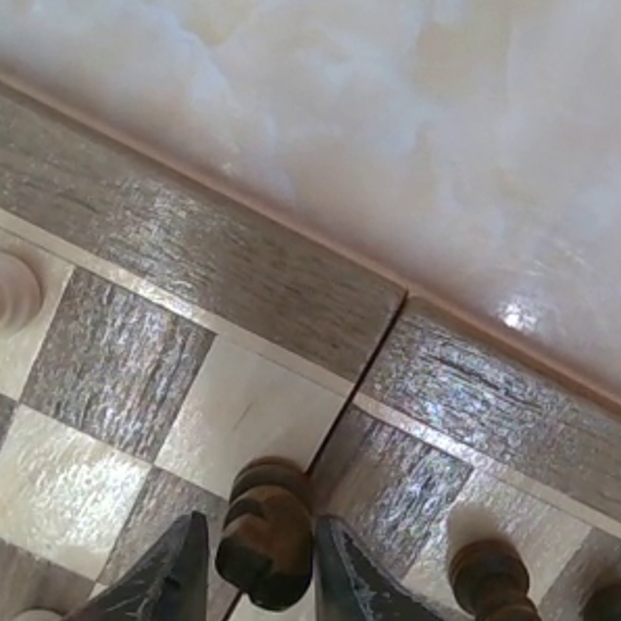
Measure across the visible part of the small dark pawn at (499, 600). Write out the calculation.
True size ~ 1.2 cm
Opposite edges: (467, 612), (526, 592)
Apparent size = sqrt((526 - 467)**2 + (612 - 592)**2) = 62 px
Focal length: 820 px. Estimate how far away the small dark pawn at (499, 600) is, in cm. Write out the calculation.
Distance = focal length * true size / apparent size = 820 * 1.2 / 62 = 15.9 cm
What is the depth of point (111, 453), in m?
0.17
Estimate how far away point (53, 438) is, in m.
0.17
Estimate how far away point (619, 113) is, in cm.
16.7
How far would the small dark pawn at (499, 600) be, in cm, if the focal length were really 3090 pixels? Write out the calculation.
Distance = focal length * true size / apparent size = 3090 * 1.2 / 62 = 59.8 cm
